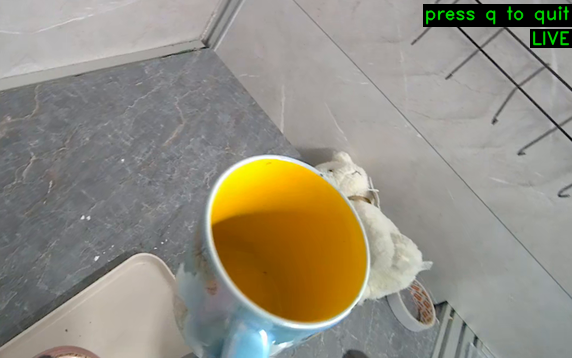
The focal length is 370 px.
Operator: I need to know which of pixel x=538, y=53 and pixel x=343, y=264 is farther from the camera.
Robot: That's pixel x=538, y=53.
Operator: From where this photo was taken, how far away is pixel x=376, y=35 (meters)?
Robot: About 0.711 metres.
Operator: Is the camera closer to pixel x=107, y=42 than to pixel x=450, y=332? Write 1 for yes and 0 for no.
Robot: 1
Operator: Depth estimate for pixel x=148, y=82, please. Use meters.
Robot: The camera is 0.625 metres from pixel x=148, y=82.
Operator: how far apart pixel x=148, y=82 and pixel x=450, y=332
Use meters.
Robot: Roughly 0.708 metres.
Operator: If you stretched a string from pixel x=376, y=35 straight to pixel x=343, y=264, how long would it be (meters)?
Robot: Looks like 0.601 metres.
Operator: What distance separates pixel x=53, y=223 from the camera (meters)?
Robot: About 0.394 metres from the camera.
